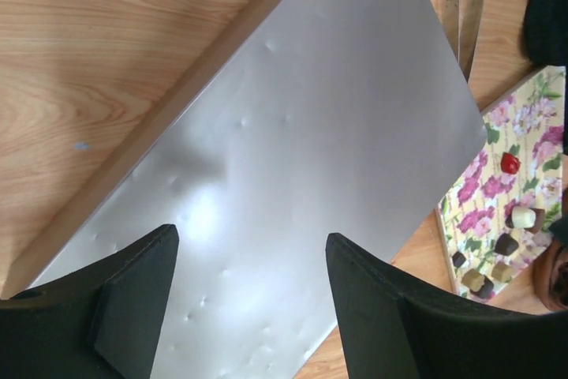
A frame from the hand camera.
Depth-wise, along the approach, the flowered tray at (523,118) lies in front of the fingers by 0.251 metres.
The arm's lateral step to align the jaws with the flowered tray is 0.320 metres right.
